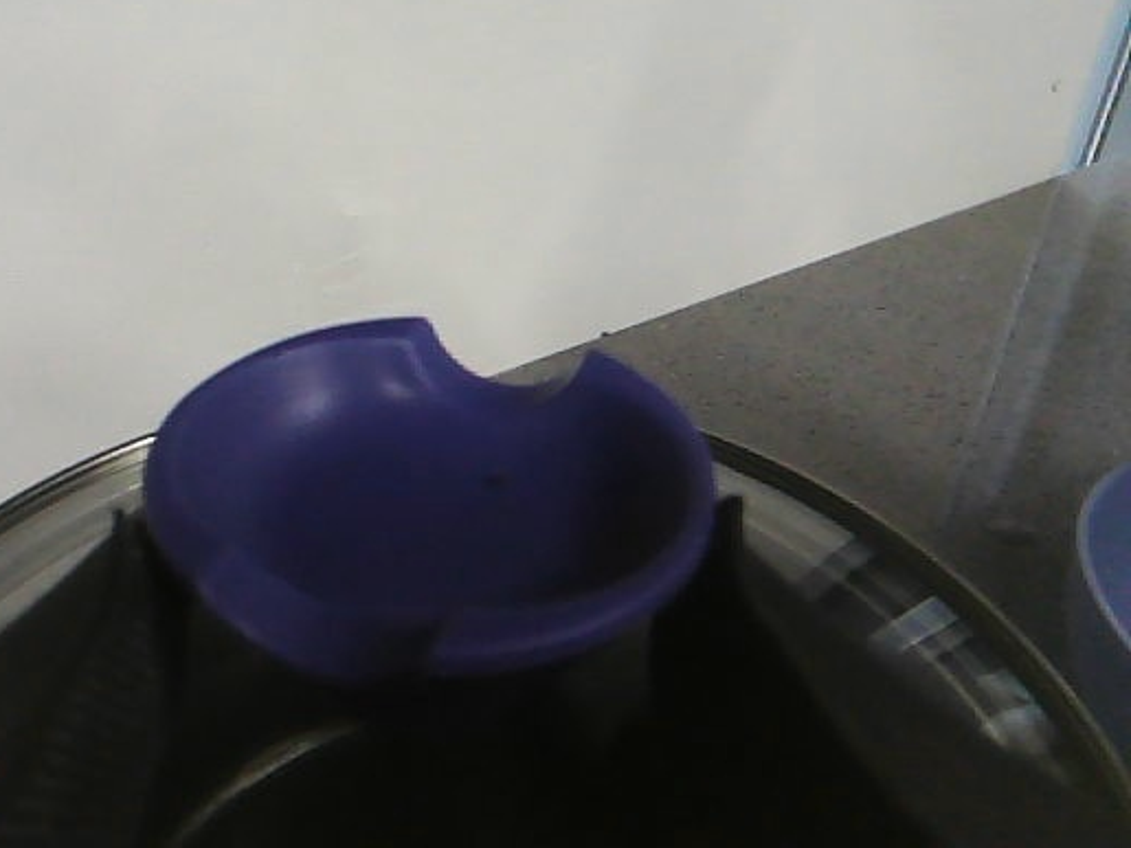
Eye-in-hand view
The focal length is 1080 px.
Seen from the camera, the dark blue cupped knob located at (429, 506) lies at a depth of 11.7 centimetres.
The dark blue cupped knob located at (429, 506) is approximately 5.2 centimetres in width.
